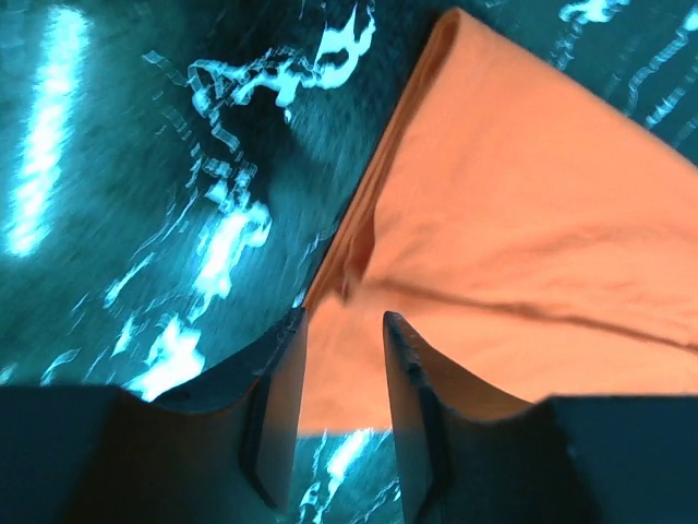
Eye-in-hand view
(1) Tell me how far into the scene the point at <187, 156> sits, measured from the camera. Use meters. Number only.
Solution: 0.148
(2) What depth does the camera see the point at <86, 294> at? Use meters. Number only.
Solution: 0.164
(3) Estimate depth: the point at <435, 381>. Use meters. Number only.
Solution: 0.085
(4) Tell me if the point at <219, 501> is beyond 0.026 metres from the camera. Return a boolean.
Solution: true
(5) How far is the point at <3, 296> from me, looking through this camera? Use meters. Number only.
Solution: 0.155
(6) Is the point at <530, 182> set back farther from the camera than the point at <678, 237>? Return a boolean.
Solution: false
